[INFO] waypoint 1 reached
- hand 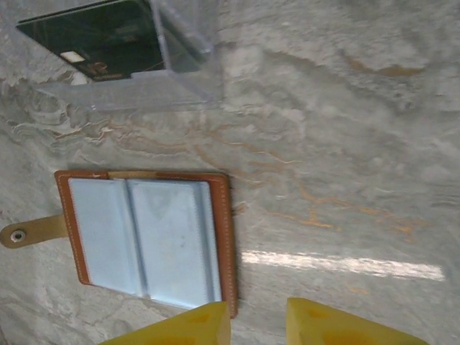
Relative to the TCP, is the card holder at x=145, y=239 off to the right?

no

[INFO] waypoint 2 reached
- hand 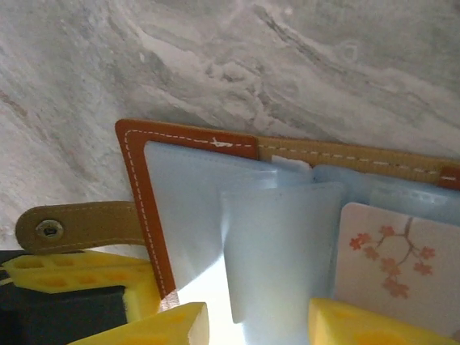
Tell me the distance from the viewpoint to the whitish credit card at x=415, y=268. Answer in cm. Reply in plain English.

About 7.3 cm from the camera.

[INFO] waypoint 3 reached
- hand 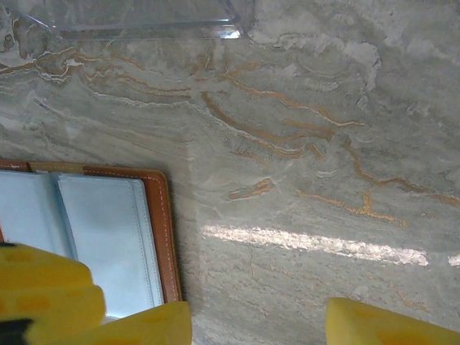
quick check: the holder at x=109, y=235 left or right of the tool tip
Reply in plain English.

Left, that's it.

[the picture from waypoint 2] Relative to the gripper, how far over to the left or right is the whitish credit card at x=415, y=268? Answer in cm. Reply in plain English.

Maybe 3.6 cm to the right.

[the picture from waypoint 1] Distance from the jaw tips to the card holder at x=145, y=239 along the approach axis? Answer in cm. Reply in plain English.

Estimated 12.8 cm.

